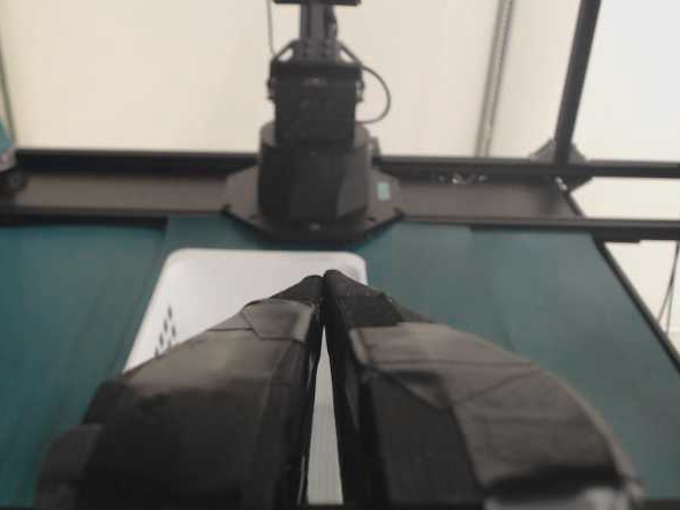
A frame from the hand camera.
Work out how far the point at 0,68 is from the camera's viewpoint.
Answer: 1.51 m
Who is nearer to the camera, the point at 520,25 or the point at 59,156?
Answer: The point at 59,156
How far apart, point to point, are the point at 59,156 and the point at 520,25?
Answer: 0.93 m
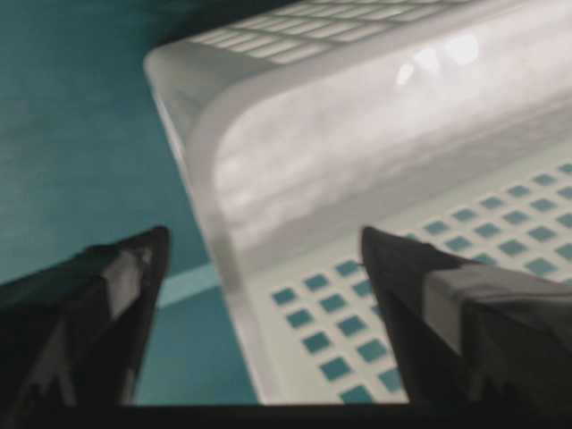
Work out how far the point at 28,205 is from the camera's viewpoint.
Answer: 0.21 m
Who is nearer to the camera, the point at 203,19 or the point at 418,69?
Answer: The point at 203,19
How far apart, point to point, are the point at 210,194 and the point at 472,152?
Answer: 0.21 m
